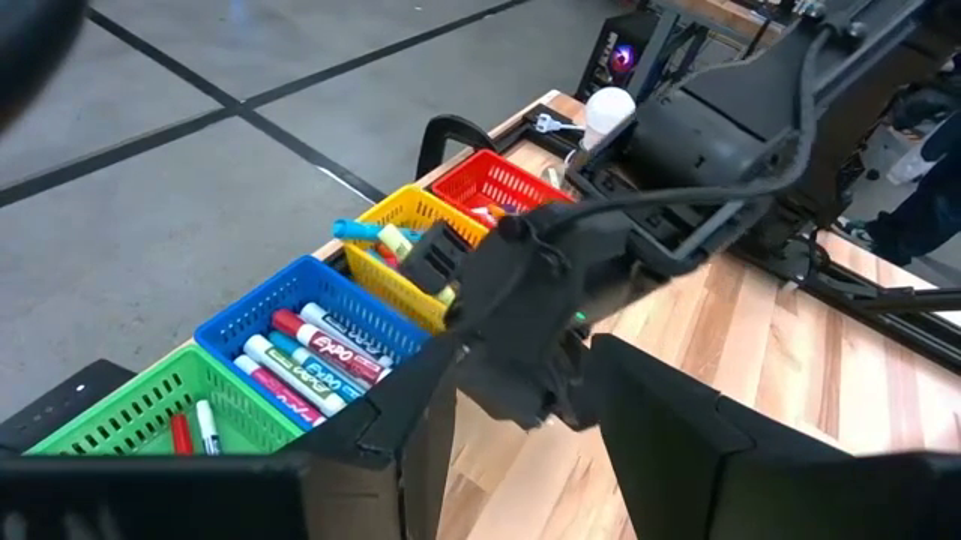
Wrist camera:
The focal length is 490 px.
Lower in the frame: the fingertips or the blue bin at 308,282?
In the frame, the fingertips appear lower than the blue bin at 308,282.
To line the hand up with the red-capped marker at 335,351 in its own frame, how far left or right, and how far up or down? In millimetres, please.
Move 127 mm left and 132 mm down.
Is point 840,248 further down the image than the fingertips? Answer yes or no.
No.
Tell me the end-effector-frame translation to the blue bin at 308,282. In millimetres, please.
Move the gripper 161 mm left, 93 mm down and 292 mm forward.
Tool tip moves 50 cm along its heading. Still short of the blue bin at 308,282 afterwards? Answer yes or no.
No
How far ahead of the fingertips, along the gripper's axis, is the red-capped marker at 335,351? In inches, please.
Looks like 9.5 in.
